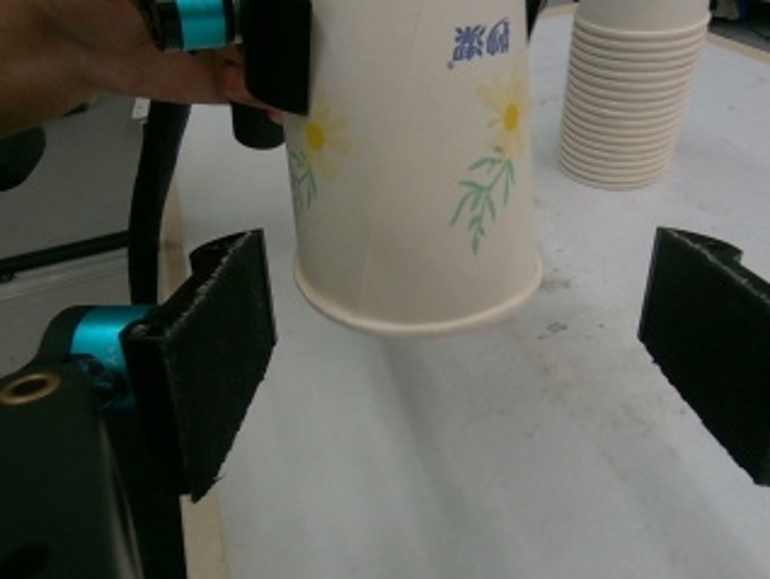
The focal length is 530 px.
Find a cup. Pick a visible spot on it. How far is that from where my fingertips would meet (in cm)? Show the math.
Where the fingertips would meet: at (457, 320), depth ≈ 11.2 cm
Cup: at (412, 182), depth ≈ 10.5 cm
Ahead = object depth − fingertip depth = 10.5 − 11.2 = -0.7 cm
Right of the fingertips ≈ -0.9 cm
Down from the fingertips ≈ -2.8 cm
Total distance = √(ahead² + right² + down²) = √((-0.7)² + (-0.9)² + (-2.8)²) = 3.0 cm
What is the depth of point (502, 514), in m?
0.187
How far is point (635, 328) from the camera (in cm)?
24.7
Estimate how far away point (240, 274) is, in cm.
9.7
